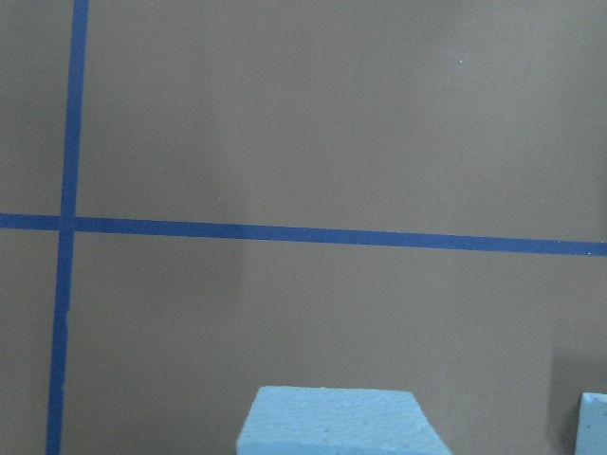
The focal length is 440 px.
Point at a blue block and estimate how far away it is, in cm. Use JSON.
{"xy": [291, 421], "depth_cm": 12.2}
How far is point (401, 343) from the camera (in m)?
0.319
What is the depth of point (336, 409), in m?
0.130
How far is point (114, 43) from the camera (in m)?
0.301
